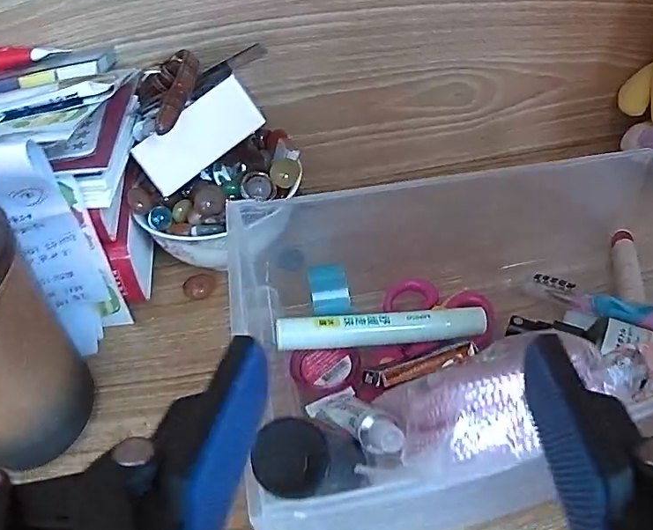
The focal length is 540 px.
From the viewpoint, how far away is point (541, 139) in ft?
1.381

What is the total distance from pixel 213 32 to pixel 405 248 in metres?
0.184

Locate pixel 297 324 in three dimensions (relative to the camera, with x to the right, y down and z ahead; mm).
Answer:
(-14, 28, 259)

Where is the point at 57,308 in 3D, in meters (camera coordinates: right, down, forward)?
(-0.161, 0.029, 0.294)

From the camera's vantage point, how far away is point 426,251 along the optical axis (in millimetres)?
307

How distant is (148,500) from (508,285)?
0.277 m

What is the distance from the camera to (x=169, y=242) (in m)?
0.301

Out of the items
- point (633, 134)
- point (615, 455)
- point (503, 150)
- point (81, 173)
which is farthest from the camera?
point (503, 150)

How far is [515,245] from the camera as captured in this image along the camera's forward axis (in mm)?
319

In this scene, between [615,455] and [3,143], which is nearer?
[615,455]

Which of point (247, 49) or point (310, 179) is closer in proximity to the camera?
point (247, 49)

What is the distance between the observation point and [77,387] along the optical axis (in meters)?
0.253

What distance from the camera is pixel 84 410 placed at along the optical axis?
25.9cm

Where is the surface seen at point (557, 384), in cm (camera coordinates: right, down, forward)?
(4.2, 2.3, 9.2)

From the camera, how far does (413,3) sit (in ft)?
1.083

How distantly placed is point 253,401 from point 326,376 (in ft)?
0.504

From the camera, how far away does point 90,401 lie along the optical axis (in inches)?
10.53

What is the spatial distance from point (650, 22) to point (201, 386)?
1.426 feet

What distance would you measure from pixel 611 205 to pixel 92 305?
324mm

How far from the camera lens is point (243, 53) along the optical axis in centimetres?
31.9

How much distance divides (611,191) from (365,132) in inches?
7.09

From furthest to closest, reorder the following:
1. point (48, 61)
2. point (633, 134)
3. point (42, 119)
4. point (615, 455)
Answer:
1. point (633, 134)
2. point (48, 61)
3. point (42, 119)
4. point (615, 455)

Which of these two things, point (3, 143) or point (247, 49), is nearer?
point (3, 143)
